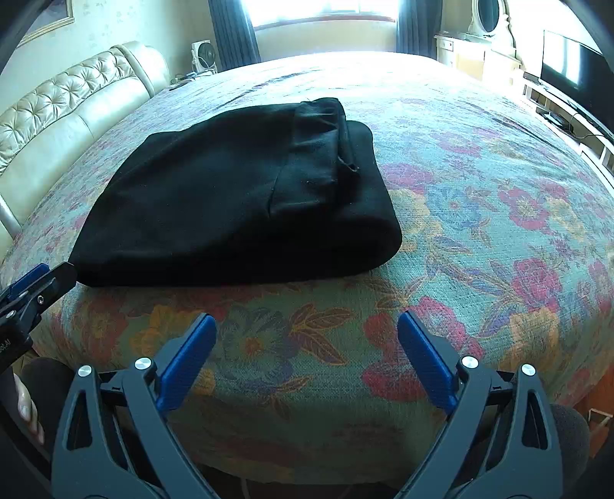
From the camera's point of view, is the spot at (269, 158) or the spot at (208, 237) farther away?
spot at (269, 158)
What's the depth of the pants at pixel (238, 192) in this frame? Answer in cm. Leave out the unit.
15.7
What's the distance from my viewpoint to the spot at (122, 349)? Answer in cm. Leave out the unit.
13.1
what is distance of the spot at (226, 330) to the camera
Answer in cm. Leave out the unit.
13.9
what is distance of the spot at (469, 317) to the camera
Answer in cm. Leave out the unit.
12.1
